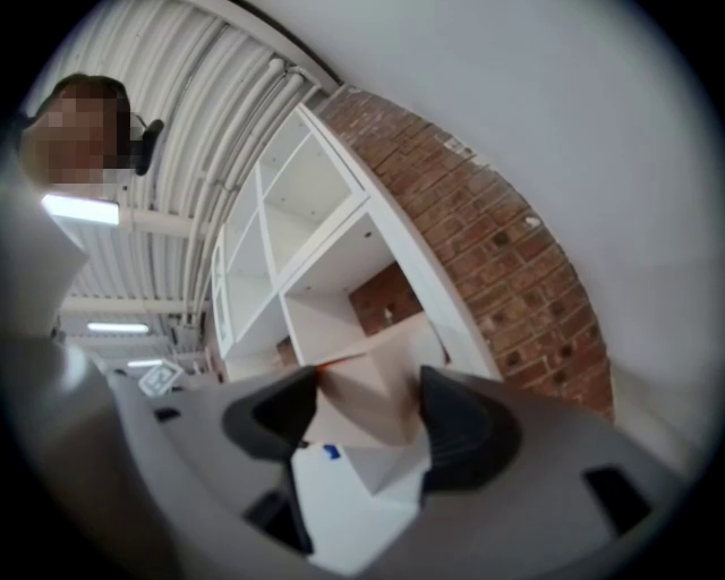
- How far off is the spot at (477, 278) from whoever took this picture? I need it in cm. Round it.
- 41 cm
- Report the point-to-point distance between the spot at (380, 252) and the spot at (477, 278). I need it in cm. Round it.
- 27 cm
- ok so the spot at (330, 197) and the spot at (446, 201), which one is further away from the camera in this shot
- the spot at (330, 197)
- I want to know how far the spot at (269, 338) is from the camera. I need it in cm. Round it.
- 67 cm
- The spot at (380, 252) or the spot at (414, 246): which one is farther away from the camera?
- the spot at (380, 252)
- the camera and the spot at (339, 258) less than 10 cm apart?
- nope
